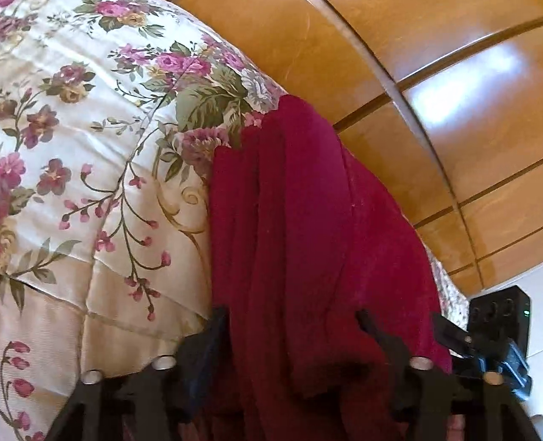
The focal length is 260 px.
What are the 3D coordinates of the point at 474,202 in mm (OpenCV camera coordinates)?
(553, -67, 560)

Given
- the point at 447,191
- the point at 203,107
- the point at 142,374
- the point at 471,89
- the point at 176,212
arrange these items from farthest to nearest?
the point at 447,191
the point at 471,89
the point at 203,107
the point at 176,212
the point at 142,374

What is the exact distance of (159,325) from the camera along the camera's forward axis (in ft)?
0.30

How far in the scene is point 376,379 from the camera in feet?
0.24

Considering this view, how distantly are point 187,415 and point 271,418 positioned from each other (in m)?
0.03

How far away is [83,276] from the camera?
3.14 inches

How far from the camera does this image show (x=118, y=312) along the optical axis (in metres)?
0.08

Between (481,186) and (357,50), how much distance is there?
0.47 meters

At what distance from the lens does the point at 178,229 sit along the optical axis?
12.5 centimetres

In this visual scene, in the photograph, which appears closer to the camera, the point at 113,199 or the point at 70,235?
the point at 70,235

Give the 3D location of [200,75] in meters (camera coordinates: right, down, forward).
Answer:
(-0.064, -0.129, 0.200)

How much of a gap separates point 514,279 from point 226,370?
56.66 inches

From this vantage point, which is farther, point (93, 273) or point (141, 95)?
point (141, 95)

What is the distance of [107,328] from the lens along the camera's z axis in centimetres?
7.7

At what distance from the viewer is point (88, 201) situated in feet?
0.31

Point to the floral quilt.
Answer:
(60, 134)

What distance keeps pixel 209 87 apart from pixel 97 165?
0.13 meters

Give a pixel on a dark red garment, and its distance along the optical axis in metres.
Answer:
[306, 228], 0.115 metres

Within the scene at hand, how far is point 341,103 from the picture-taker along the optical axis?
16.95 inches

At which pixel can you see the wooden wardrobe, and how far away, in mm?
(484, 105), 362 mm
